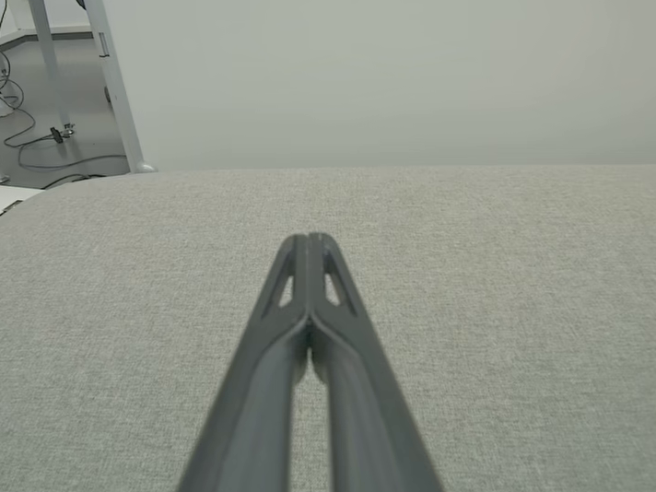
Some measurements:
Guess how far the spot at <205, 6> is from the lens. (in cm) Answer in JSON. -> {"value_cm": 58.1}
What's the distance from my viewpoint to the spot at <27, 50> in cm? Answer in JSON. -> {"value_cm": 250.7}
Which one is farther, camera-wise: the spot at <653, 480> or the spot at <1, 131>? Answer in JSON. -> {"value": "spot at <1, 131>"}
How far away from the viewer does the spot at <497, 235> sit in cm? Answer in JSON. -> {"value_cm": 35.1}
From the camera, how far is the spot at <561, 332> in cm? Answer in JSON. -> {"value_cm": 27.6}
